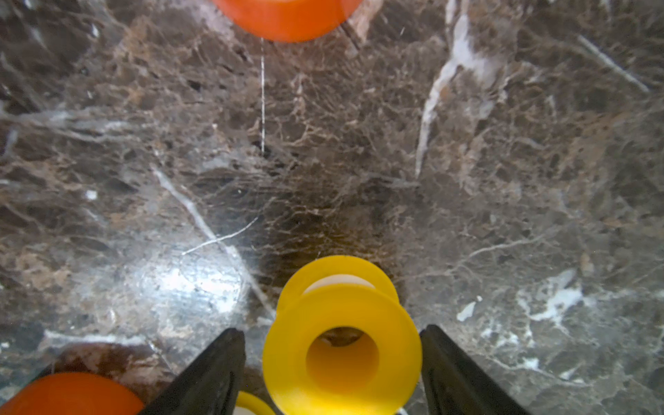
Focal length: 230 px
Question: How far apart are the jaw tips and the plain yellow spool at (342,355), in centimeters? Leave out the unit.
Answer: 1.5

